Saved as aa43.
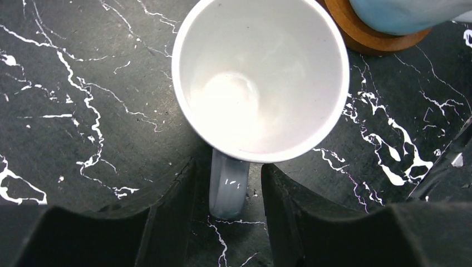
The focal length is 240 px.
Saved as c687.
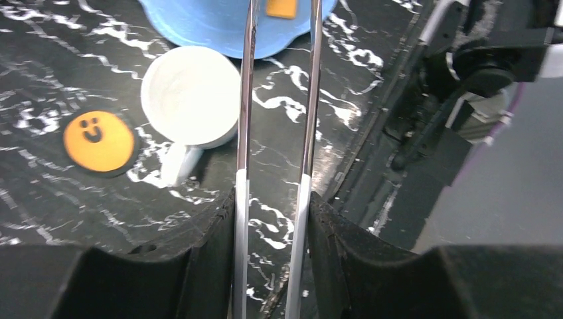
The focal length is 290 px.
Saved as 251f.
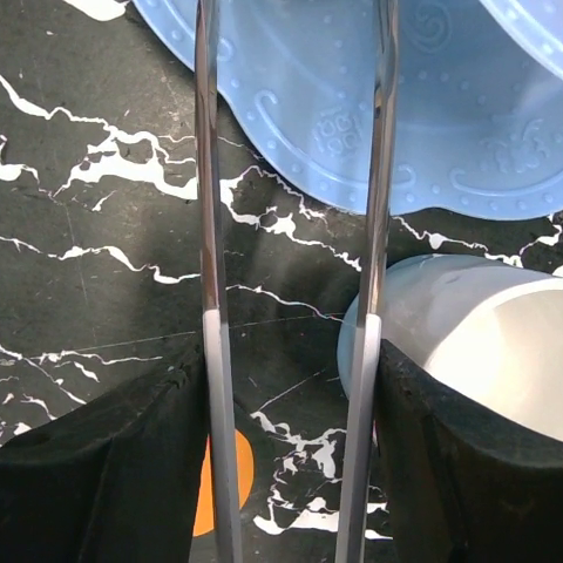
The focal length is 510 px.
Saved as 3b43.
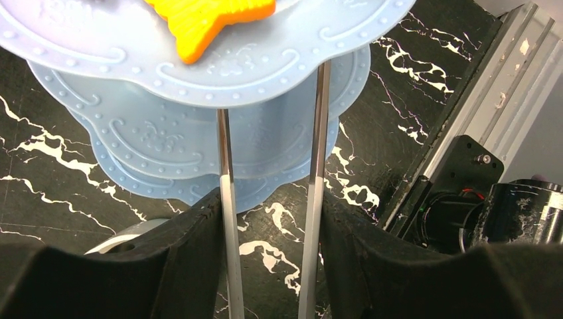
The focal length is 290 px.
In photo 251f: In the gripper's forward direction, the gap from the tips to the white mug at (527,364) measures 1.0 inches.
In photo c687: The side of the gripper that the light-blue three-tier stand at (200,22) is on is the left.
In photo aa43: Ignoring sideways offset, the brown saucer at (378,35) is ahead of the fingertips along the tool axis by 3.7 inches.
